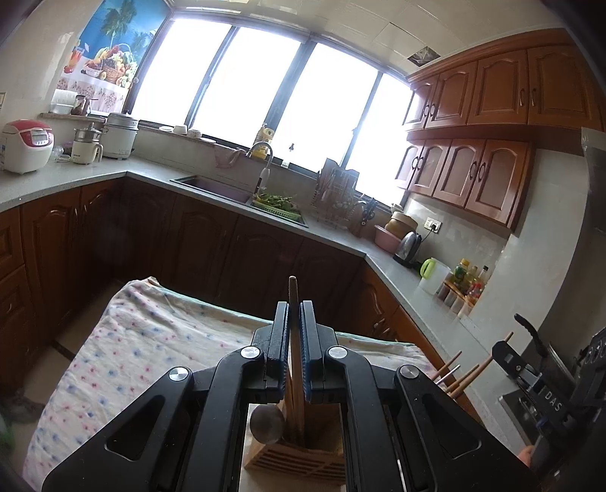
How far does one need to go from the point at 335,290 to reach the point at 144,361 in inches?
45.30

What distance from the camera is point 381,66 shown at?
146.3cm

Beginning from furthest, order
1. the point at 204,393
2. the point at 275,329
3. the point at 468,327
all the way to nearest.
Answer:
the point at 468,327 > the point at 275,329 > the point at 204,393

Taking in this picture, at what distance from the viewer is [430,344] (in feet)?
2.00

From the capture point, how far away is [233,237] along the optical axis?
3.881ft

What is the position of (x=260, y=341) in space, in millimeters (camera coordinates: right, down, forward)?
(-13, 37, 88)

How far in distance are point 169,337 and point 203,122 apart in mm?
1819

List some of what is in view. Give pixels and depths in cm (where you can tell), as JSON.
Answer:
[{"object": "red rice cooker", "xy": [27, 146]}, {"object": "kettle", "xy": [408, 248], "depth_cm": 134.1}, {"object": "grey kitchen worktop", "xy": [341, 242], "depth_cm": 124.2}, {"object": "flowery cloth", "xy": [125, 341], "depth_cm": 28.7}, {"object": "wooden holder", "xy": [299, 452]}, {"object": "sink", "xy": [212, 186]}]

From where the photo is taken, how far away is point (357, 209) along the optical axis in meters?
1.57

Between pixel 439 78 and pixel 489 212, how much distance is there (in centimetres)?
108.0

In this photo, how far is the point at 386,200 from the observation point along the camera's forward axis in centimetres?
191.6

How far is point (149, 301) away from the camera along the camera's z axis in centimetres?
39.0

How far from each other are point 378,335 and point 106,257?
1.52 meters

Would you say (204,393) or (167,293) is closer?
(204,393)

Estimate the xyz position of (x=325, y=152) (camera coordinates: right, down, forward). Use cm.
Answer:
(27.3, -77.4, 175.9)

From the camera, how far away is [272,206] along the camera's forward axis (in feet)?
4.26

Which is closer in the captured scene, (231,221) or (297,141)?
(231,221)

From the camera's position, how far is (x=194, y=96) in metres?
1.51
